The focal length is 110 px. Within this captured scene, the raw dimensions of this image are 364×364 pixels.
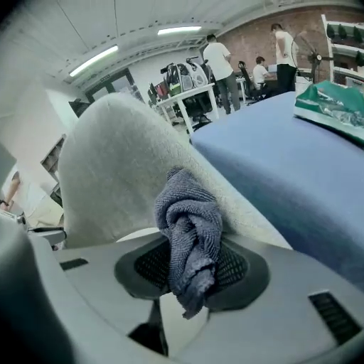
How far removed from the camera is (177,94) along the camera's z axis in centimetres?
116.0

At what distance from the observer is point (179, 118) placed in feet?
11.701

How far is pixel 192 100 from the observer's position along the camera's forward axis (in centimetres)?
146.1

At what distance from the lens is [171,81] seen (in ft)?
3.481

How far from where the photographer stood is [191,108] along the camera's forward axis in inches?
59.90
